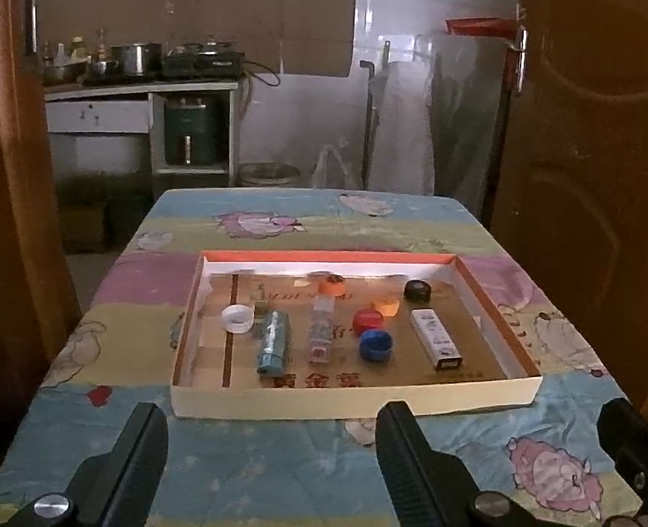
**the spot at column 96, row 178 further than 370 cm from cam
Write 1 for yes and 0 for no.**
0

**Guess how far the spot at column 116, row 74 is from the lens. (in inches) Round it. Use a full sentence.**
From the viewpoint of this photo, the spot at column 116, row 74 is 67 in away.

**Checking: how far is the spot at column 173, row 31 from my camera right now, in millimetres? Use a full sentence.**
The spot at column 173, row 31 is at a depth of 2019 mm.

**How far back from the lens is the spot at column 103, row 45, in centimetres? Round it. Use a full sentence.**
The camera is separated from the spot at column 103, row 45 by 199 cm.

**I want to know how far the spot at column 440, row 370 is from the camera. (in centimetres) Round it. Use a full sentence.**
The spot at column 440, row 370 sits 41 cm from the camera.

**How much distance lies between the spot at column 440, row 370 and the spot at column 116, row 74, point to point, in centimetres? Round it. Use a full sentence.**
A straight line from the spot at column 440, row 370 to the spot at column 116, row 74 would be 181 cm long.

